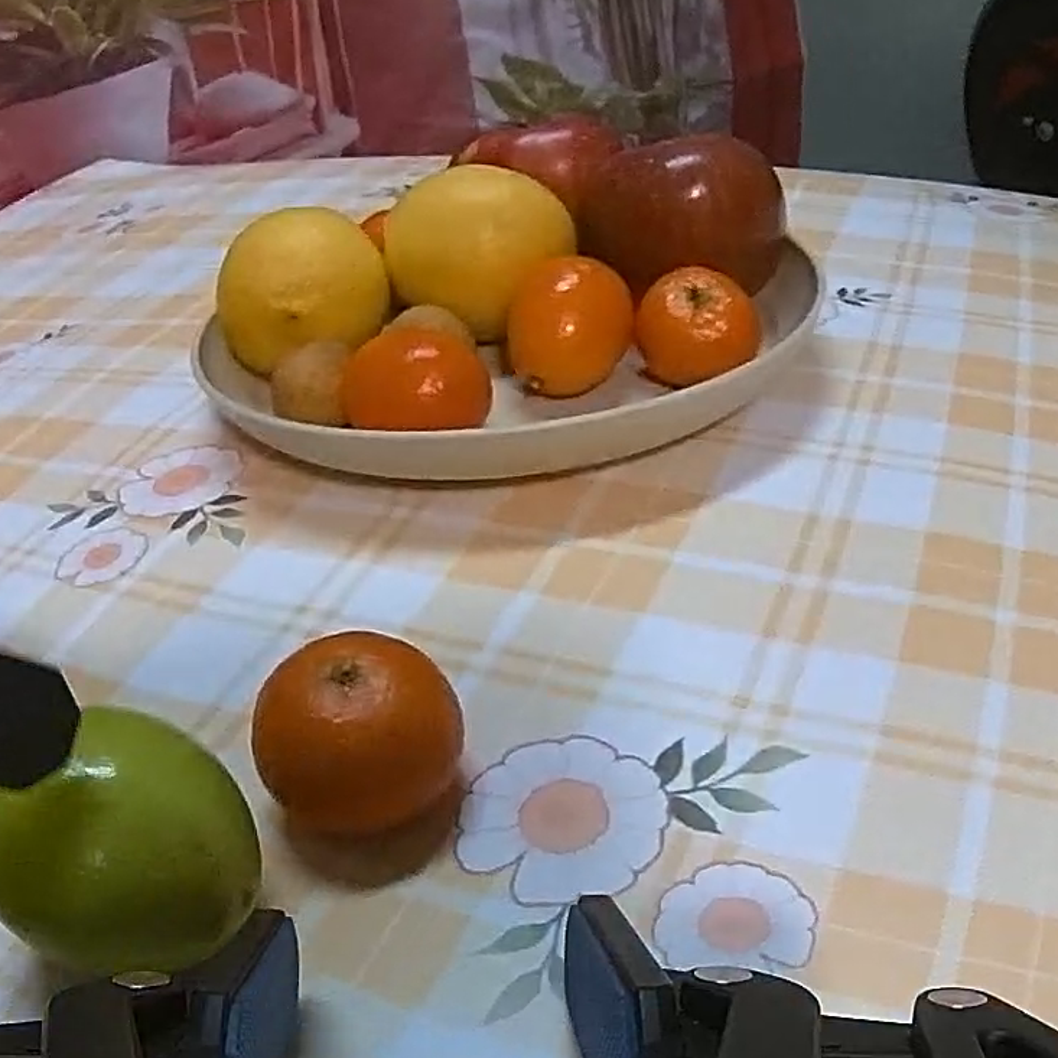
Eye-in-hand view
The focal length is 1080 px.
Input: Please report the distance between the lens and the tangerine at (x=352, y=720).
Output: 184 mm
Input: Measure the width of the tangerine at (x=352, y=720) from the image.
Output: 38 mm
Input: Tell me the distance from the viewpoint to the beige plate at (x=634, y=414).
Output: 247 mm
